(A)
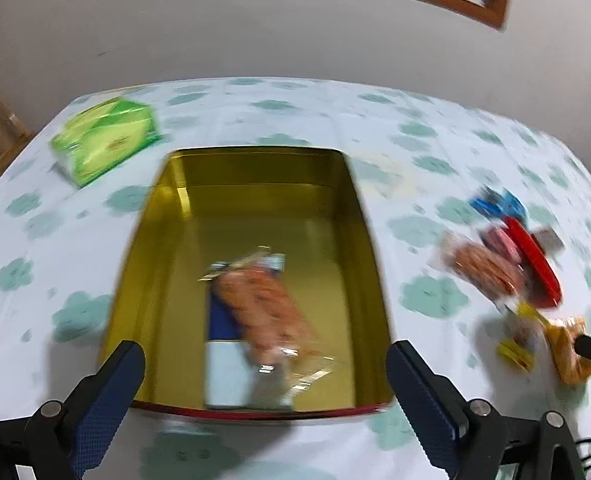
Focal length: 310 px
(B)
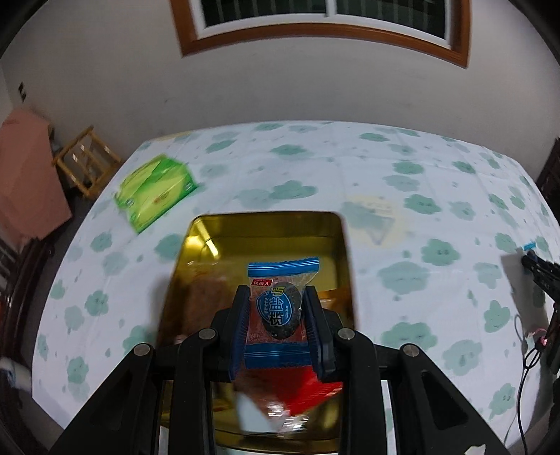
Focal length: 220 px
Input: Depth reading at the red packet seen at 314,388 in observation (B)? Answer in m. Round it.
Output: about 0.13 m
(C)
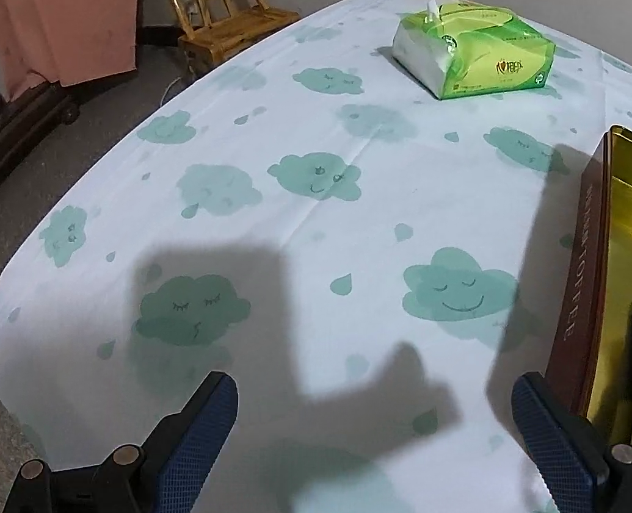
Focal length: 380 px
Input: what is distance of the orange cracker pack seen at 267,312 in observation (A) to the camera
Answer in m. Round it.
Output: about 0.19 m
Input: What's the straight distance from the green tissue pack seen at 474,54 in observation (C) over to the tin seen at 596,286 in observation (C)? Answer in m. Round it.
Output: about 0.23 m
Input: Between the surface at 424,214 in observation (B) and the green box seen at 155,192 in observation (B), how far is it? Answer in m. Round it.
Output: about 0.42 m
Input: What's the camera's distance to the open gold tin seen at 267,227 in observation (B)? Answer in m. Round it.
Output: about 0.26 m
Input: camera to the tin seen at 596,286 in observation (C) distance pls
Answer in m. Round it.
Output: about 0.13 m
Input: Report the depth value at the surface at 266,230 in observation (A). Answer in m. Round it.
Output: about 0.28 m
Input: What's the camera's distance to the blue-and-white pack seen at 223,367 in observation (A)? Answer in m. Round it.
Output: about 0.18 m
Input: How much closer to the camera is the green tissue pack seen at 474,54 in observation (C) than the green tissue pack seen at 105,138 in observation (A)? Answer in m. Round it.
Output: 0.04 m
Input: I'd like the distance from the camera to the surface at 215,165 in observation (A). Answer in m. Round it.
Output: about 0.29 m
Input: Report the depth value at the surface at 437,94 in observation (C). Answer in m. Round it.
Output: about 0.29 m
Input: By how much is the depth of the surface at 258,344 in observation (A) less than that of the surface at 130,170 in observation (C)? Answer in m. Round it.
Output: 0.10 m
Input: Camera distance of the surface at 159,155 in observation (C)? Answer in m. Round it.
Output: about 0.28 m
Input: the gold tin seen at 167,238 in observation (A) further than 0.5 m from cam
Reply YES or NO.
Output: NO
